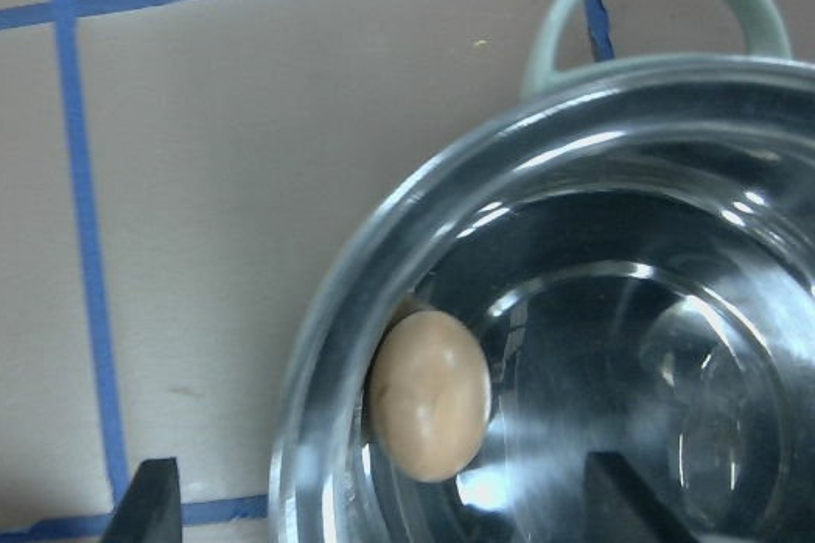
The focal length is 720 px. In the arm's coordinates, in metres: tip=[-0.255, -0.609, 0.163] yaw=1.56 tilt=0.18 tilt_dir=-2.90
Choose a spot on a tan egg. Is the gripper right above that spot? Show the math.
Tan egg: pixel (430, 378)
Going straight down, the gripper lands at: (369, 401)
Error right in the picture ≈ 0.022 m
Error up in the picture ≈ 0.008 m
Picture right, in the arm's axes = (cos(yaw), sin(yaw)) = (cos(1.56), sin(1.56)) = (0.011, 1.000)
Picture up, in the arm's axes = (-sin(yaw), cos(yaw)) = (-1.000, 0.011)
Move = error right · picture right + error up · picture up = 0.022 · (0.011, 1.000) + 0.008 · (-1.000, 0.011) = (-0.008, 0.022) m
Target = tip + move = (-0.255, -0.609) + (-0.008, 0.022) = (-0.263, -0.587) m
Length of the move = √((-0.008)² + 0.022²) = 0.023 m
Lined up (within 0.02 m)? 0.023 ≥ 0.02, so no
